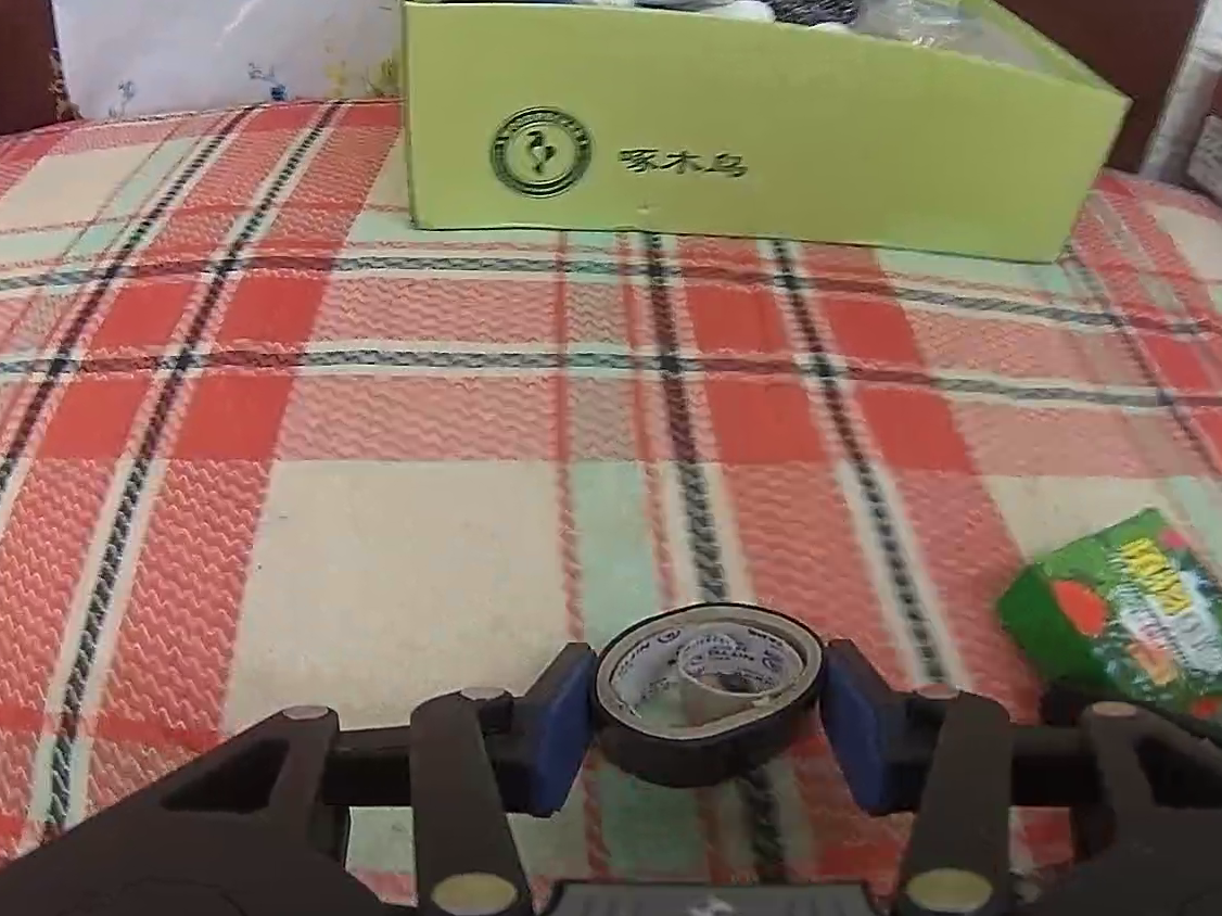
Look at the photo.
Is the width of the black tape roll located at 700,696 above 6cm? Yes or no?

No.

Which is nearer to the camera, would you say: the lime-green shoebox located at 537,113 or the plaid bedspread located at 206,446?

plaid bedspread

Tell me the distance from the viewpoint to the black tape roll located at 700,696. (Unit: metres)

0.135

